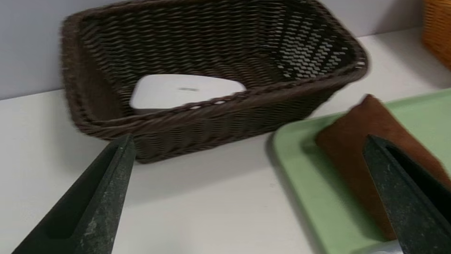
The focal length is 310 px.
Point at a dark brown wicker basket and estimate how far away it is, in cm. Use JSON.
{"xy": [252, 34], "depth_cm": 42.9}
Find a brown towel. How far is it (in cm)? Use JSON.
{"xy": [368, 119], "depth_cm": 29.9}
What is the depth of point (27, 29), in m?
0.36
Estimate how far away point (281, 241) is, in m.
0.29
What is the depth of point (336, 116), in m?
0.38
